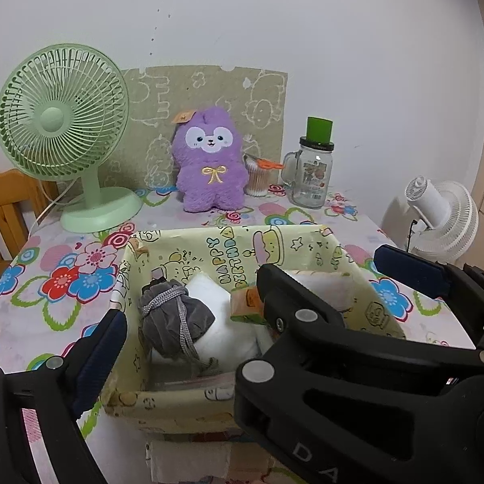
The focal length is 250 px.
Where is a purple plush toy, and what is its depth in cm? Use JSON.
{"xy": [208, 157], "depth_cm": 43.5}
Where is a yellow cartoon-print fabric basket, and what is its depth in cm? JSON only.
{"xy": [241, 246], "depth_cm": 23.7}
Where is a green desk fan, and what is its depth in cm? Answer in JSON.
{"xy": [63, 133], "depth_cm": 27.3}
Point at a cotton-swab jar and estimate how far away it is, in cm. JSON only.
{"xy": [257, 176], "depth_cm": 50.3}
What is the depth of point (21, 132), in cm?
25.4
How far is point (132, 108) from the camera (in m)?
0.463
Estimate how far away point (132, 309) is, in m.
0.176
